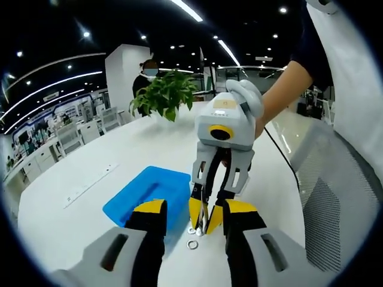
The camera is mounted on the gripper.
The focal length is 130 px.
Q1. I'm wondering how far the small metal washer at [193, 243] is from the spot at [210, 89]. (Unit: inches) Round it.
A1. Approximately 84 in.

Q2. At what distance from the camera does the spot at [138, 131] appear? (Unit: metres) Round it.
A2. Approximately 0.78 m.

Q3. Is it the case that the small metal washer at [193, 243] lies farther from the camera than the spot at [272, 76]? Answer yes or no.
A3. No.

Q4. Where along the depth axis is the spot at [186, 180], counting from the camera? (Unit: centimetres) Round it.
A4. Approximately 25 cm.

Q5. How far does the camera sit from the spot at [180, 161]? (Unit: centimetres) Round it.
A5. Approximately 41 cm.

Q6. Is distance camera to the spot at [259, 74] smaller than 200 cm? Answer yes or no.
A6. No.

